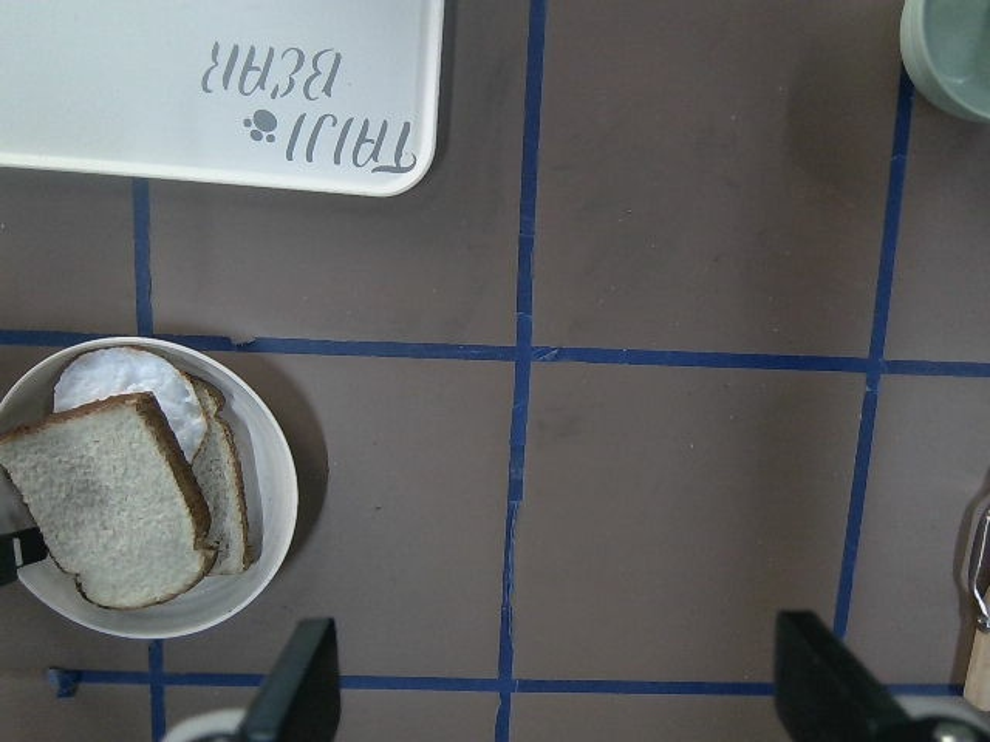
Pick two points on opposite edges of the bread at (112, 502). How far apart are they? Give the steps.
Physical size ≈ 13.3 cm
Edge pixels: (69, 412), (160, 602)
Size in pixels = sqrt((160 - 69)^2 + (602 - 412)^2) = 211 px
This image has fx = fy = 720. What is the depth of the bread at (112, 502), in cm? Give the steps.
Depth = focal length * physical size / size in pixels = 720 * 13.3 / 211 = 45.4 cm
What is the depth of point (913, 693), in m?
0.523
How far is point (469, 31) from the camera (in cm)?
43.9
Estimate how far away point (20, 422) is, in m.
0.455
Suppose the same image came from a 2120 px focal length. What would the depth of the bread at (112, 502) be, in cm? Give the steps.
Depth = focal length * physical size / size in pixels = 2120 * 13.3 / 211 = 133.6 cm
